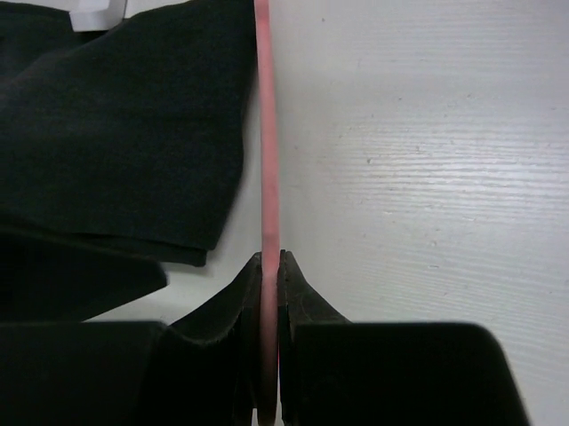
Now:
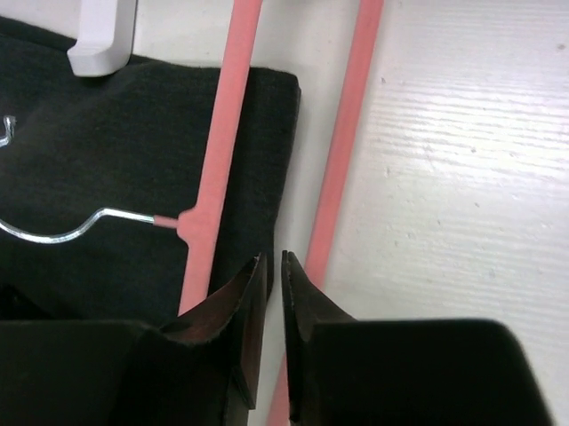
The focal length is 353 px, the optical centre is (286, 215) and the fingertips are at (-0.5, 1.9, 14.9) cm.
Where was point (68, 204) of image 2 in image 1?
[65, 127]
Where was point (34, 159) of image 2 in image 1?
[36, 90]
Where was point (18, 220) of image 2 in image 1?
[18, 147]
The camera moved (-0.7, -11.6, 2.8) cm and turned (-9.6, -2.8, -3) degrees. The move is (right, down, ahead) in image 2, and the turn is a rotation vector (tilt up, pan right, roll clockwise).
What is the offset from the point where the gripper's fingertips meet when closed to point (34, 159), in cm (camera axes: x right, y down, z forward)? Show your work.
In image 1: (36, 90)
Lens distortion: small
With the camera's turn undone = (36, 90) rotated by (9.6, 2.8, 3) degrees = (51, 11)
Shift in y = 11 − 159 = -148 px
Pixels from centre = 11 − 215 = -204 px
Depth = (focal length × move down − pixels from centre × move ahead) / shift = (353 × (-11.6) − (-204) × 2.8) / (-148) = (-4094.8 − (-571.2)) / (-148) = -3523.6 / (-148) = 23.8 cm
Right of the camera ≈ -17.3 cm
Down from the camera ≈ -3.9 cm
Offset = (right, down, depth) − fingertips = (-17.3, -3.9, 23.8) − (-0.5, 1.9, 14.9) = (-16.8, -5.8, 8.9) cm
Between the fingers? no
